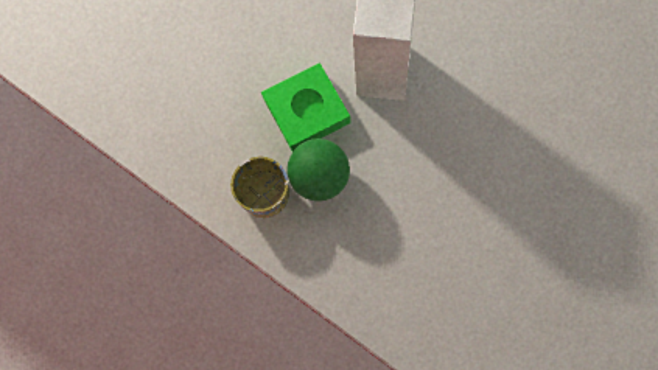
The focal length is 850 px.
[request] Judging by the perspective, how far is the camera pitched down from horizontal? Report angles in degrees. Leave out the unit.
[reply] 75
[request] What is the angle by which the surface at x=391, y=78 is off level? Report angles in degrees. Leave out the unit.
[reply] 90
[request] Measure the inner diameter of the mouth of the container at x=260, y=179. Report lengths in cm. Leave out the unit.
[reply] 5
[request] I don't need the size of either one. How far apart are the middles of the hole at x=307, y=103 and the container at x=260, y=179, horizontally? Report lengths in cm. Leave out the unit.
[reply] 9
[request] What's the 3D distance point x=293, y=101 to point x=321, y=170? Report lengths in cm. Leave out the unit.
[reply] 10
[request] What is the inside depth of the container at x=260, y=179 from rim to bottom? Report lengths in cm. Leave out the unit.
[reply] 4
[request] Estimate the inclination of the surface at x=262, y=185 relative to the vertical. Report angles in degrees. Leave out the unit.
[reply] 90
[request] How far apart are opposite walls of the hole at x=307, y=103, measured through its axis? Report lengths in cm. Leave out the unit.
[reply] 3
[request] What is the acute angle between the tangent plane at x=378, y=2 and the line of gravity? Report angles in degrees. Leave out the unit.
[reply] 90
